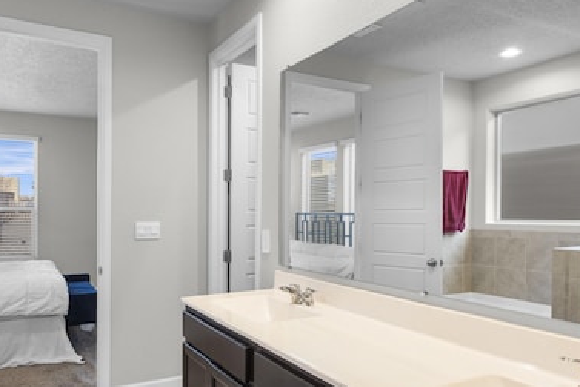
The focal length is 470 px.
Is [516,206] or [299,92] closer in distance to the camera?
[516,206]

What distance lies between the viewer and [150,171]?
3.17m

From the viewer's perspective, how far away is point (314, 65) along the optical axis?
7.25ft

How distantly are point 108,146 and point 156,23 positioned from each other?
92 cm

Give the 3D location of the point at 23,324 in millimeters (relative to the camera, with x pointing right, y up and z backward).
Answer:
(-2232, -1105, -3804)

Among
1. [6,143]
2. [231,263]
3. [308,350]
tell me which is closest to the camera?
[308,350]

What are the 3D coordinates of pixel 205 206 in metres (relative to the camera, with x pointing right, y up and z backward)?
(-0.61, -0.10, -3.34)

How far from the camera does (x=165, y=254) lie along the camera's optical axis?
3.21m

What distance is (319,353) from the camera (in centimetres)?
134

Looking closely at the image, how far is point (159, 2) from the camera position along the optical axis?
3.06m

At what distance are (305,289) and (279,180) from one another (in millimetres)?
602

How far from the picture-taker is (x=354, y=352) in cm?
137

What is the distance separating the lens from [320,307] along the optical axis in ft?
6.72

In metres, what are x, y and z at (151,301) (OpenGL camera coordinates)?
(-0.95, -0.75, -3.14)

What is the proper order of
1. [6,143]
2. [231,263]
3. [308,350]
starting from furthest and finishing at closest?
1. [6,143]
2. [231,263]
3. [308,350]

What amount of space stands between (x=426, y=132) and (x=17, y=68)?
425cm

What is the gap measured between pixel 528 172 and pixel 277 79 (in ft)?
4.82

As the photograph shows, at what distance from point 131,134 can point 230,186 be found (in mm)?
742

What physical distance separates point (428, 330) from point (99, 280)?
225 centimetres

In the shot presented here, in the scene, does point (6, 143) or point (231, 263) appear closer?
point (231, 263)

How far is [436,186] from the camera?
5.31 ft

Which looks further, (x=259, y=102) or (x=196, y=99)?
(x=196, y=99)

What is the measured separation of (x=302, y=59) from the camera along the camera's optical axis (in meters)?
2.32
